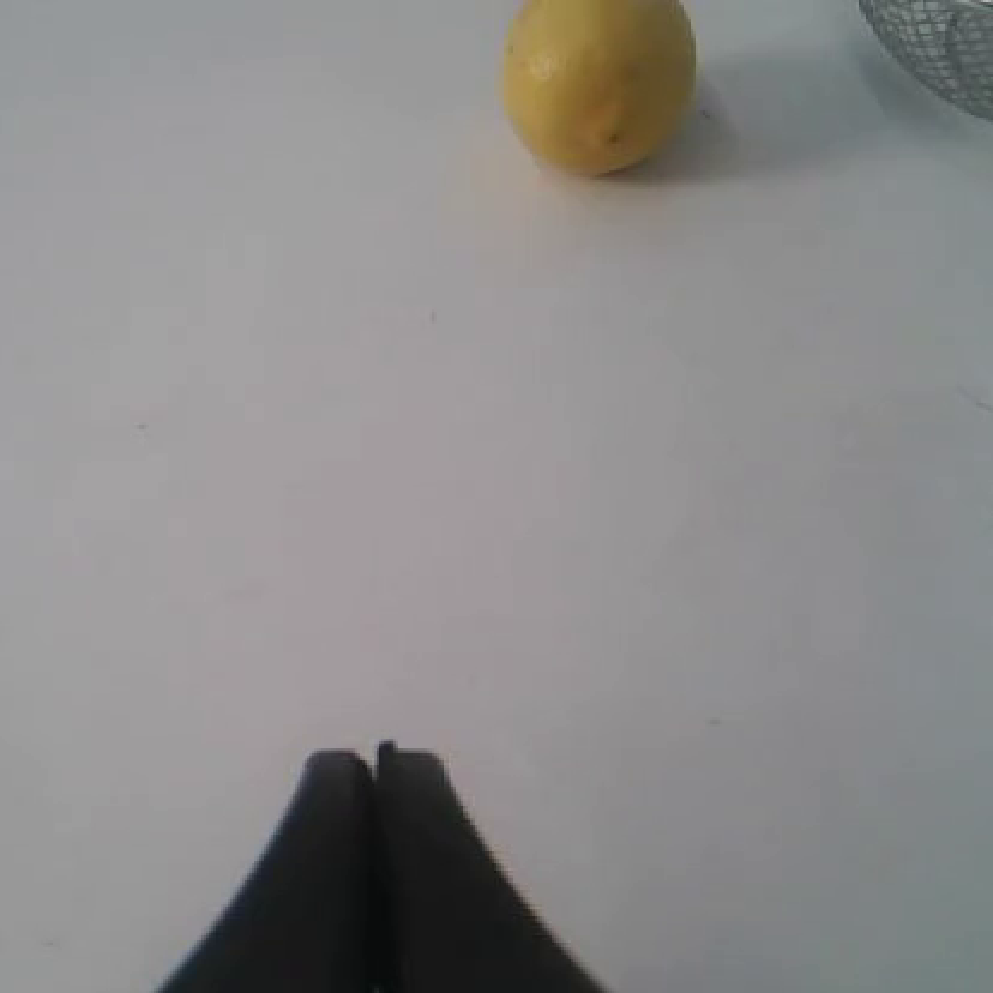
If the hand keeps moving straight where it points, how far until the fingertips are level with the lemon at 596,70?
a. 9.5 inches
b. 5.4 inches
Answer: a
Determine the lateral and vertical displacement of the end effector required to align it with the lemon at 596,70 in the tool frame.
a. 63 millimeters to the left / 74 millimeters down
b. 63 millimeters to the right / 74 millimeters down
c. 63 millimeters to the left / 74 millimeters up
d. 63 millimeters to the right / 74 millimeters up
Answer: d
